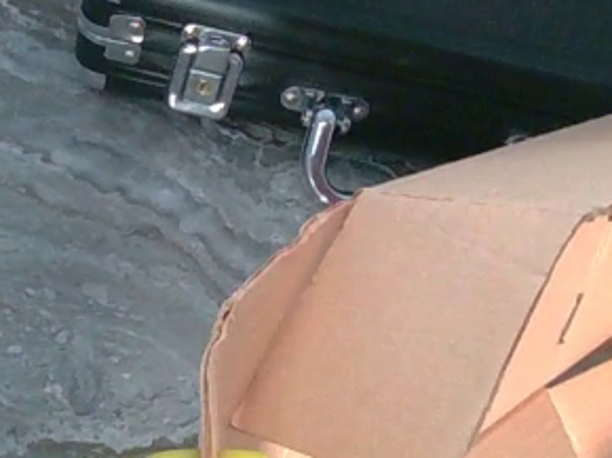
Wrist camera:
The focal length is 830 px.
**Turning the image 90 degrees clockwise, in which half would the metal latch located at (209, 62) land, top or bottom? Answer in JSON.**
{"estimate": "top"}

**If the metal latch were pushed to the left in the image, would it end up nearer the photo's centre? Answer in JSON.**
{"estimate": "no"}

